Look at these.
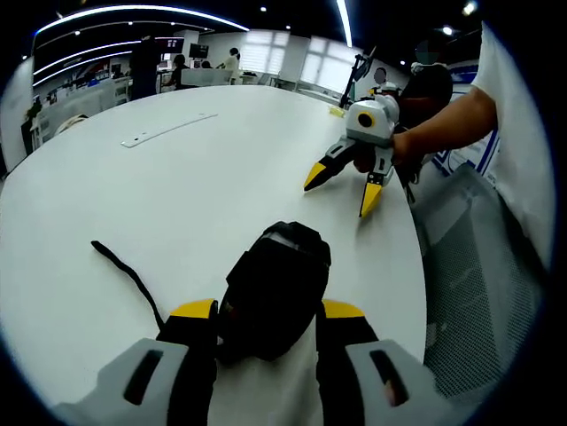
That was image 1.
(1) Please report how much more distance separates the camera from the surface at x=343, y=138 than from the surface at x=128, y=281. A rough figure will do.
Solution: 0.16 metres
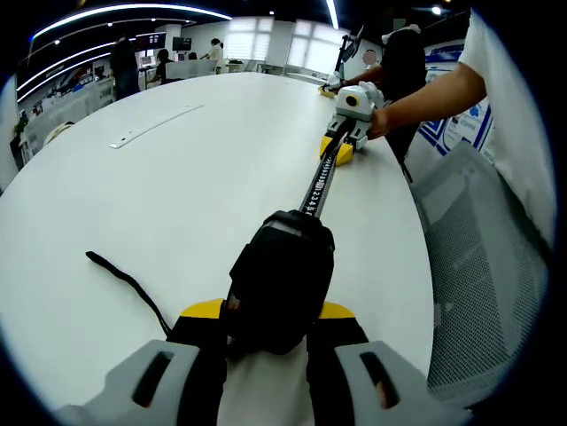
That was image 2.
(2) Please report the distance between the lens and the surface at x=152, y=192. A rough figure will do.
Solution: 0.20 metres
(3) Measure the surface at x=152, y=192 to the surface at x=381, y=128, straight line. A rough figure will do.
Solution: 0.45 metres
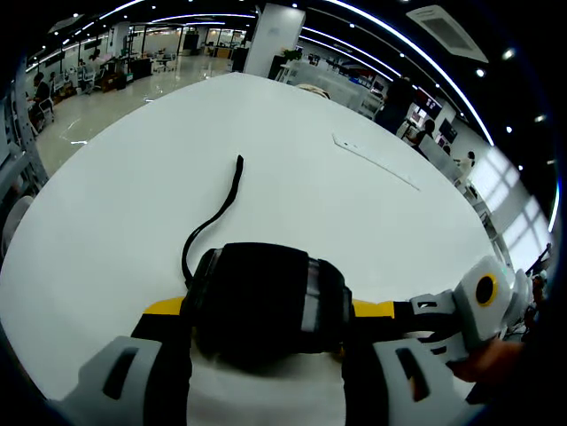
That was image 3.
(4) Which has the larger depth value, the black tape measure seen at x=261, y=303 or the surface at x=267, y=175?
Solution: the surface at x=267, y=175
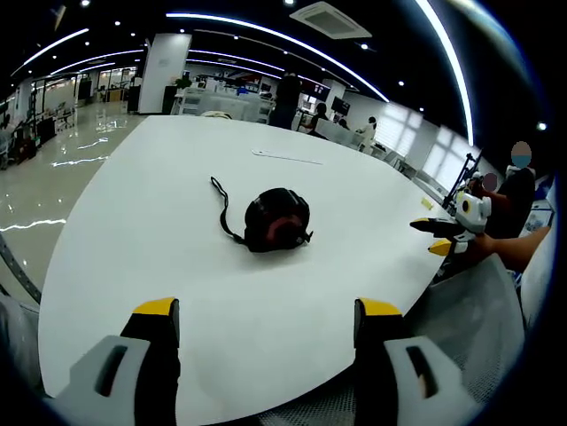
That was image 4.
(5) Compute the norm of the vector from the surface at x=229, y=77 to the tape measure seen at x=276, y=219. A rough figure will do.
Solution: 6.85 metres
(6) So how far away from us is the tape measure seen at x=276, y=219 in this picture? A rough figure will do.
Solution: 0.23 metres
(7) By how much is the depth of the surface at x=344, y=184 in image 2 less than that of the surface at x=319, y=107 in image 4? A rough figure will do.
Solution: 2.75 metres
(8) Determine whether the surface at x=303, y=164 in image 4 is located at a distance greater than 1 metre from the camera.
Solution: no
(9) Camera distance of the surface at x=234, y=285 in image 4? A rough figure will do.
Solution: 0.21 metres
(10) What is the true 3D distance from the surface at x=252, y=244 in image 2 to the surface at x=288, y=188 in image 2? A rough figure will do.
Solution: 0.17 metres
